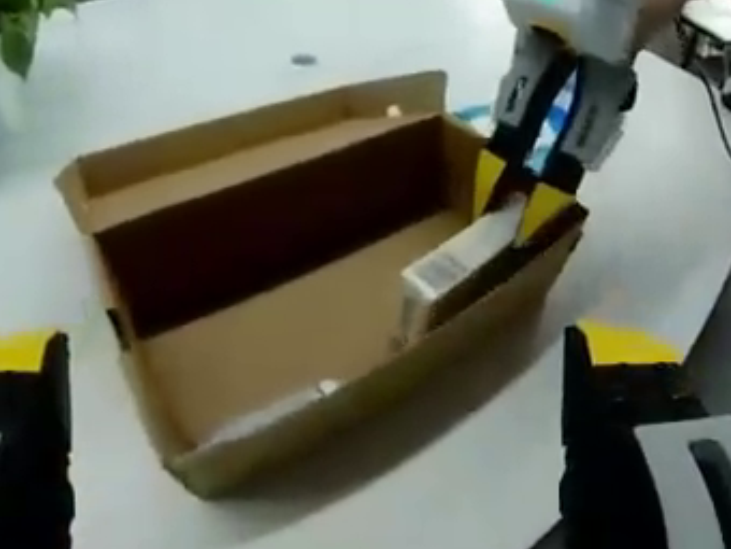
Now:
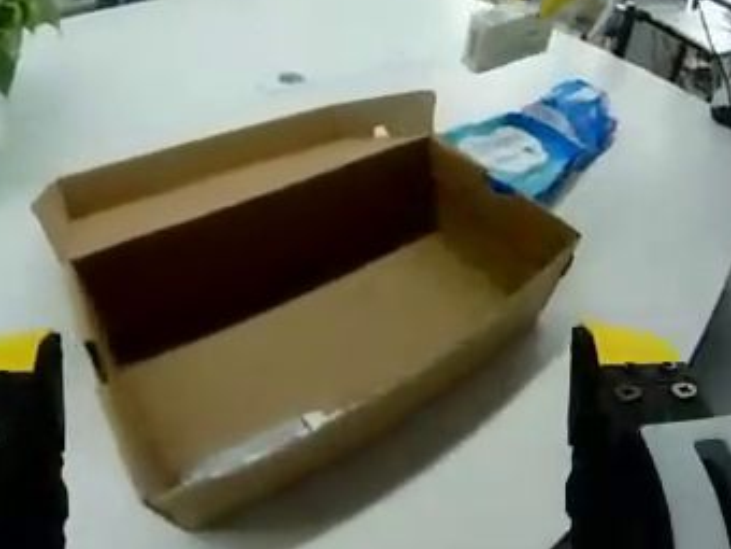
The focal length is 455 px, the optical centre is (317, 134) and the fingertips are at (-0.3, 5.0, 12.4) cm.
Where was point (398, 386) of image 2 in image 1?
[411, 354]
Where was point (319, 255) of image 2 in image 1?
[334, 229]
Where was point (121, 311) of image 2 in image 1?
[142, 282]
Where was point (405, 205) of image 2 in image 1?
[417, 182]
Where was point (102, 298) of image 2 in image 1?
[123, 269]
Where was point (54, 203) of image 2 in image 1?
[74, 180]
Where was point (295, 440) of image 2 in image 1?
[311, 406]
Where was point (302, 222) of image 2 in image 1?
[317, 196]
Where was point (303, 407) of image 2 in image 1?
[319, 374]
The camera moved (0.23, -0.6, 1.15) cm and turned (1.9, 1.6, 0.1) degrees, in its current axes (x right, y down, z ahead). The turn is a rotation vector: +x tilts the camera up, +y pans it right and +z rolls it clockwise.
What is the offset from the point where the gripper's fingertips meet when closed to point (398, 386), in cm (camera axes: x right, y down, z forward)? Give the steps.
Match in image 1: (411, 354)
Lens distortion: too large to triangulate
Depth ≈ 18.3 cm
Right of the camera ≈ 3.7 cm
Down from the camera ≈ 11.5 cm
Offset = (right, down, depth) - fingertips = (3.7, 11.5, 18.3) - (-0.3, 5.0, 12.4) = (4.0, 6.5, 5.9) cm
Between the fingers? no
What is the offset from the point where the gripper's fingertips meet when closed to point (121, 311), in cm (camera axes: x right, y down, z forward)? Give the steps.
Match in image 1: (142, 282)
Lens distortion: too large to triangulate
Depth ≈ 26.0 cm
Right of the camera ≈ -12.7 cm
Down from the camera ≈ 11.4 cm
Offset = (right, down, depth) - fingertips = (-12.7, 11.4, 26.0) - (-0.3, 5.0, 12.4) = (-12.4, 6.4, 13.6) cm
Between the fingers? no
